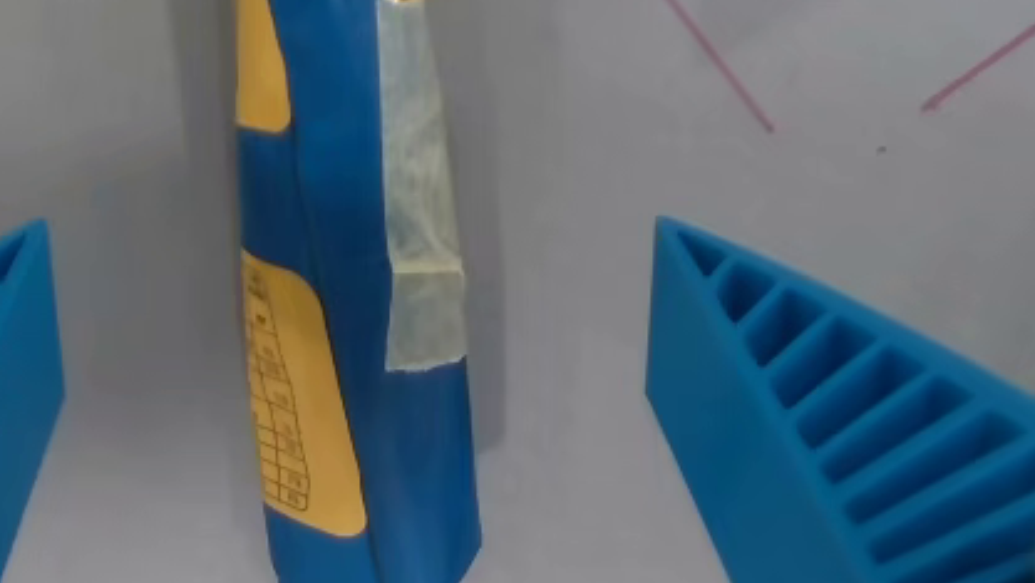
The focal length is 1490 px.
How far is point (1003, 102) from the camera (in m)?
0.25
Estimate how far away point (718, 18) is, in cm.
24.0
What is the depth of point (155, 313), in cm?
26.0
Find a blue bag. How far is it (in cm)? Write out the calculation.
Location: (353, 284)
Opposite edges: (240, 188), (448, 170)
Apparent size = sqrt((448 - 240)^2 + (188 - 170)^2) = 209 px
Physical size ≈ 3.3 cm
Distance = focal length * physical size / apparent size = 1490 * 3.3 / 209 = 23.5 cm
